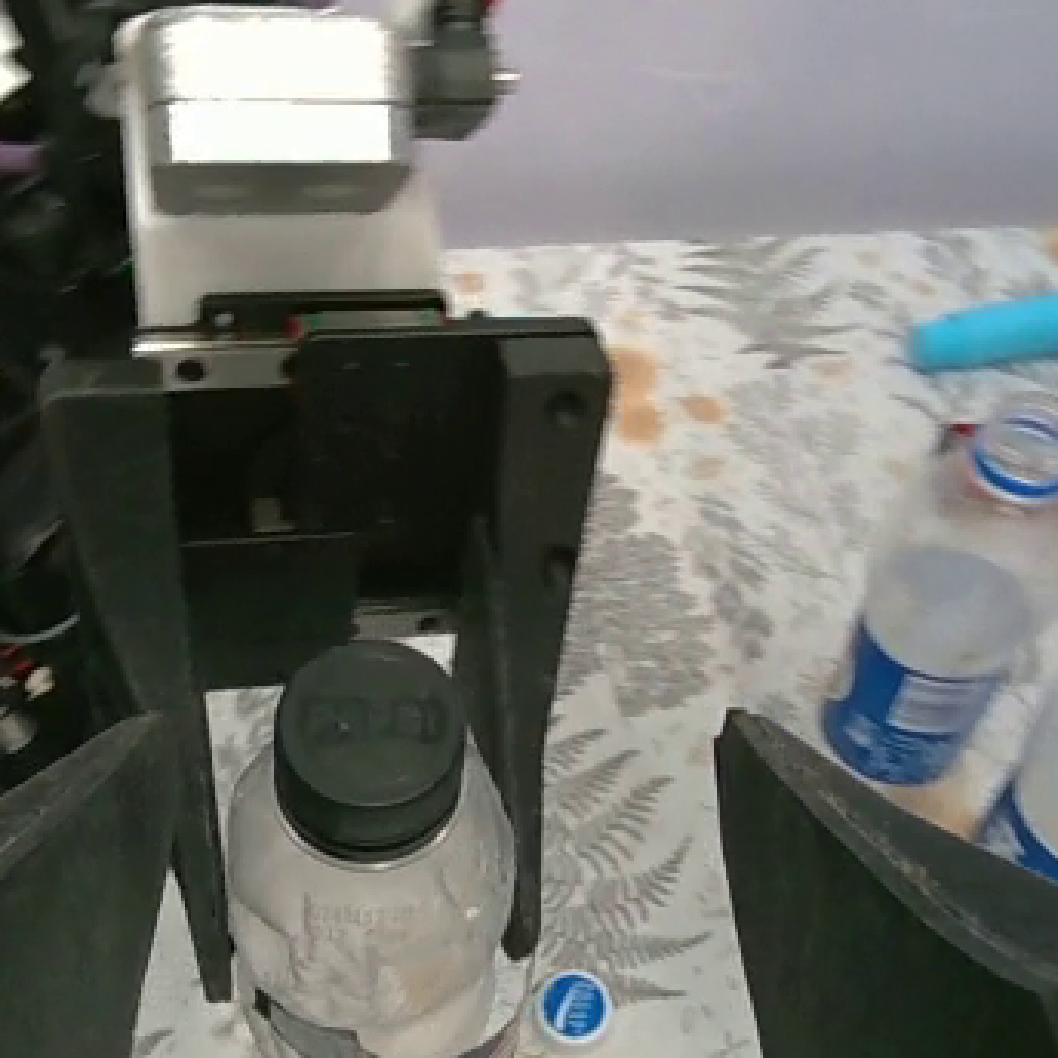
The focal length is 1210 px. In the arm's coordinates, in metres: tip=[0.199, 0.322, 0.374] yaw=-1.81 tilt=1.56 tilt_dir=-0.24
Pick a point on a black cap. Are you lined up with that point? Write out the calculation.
Black cap: pixel (367, 718)
Spot straight below the gripper: (466, 994)
Offset right in the image ≈ -0.013 m
Offset up in the image ≈ 0.019 m
Image right, in the arm's axes = (cos(yaw), sin(yaw)) = (cos(-1.81), sin(-1.81)) = (-0.237, -0.972)
Image up, in the arm's axes = (-sin(yaw), cos(yaw)) = (0.972, -0.237)
Move = offset right · image right + offset up · image up = -0.013 · (-0.237, -0.972) + 0.019 · (0.972, -0.237) = (0.022, 0.008) m
Target = tip + move = (0.199, 0.322) + (0.022, 0.008) = (0.221, 0.330) m
Length of the move = √(0.022² + 0.008²) = 0.023 m
Lined up (within 0.02 m)? 0.023 ≥ 0.02, so no
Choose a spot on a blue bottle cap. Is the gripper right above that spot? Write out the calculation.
Blue bottle cap: pixel (570, 1010)
Spot straight below the gripper: (466, 994)
Offset right in the image ≈ 0.033 m
Offset up in the image ≈ 0.087 m
Image right, in the arm's axes = (cos(yaw), sin(yaw)) = (cos(-1.81), sin(-1.81)) = (-0.237, -0.972)
Image up, in the arm's axes = (-sin(yaw), cos(yaw)) = (0.972, -0.237)
Move = offset right · image right + offset up · image up = 0.033 · (-0.237, -0.972) + 0.087 · (0.972, -0.237) = (0.077, -0.053) m
Target = tip + move = (0.199, 0.322) + (0.077, -0.053) = (0.276, 0.269) m
Length of the move = √(0.077² + (-0.053)²) = 0.093 m
Lined up (within 0.02 m)? 0.093 ≥ 0.02, so no
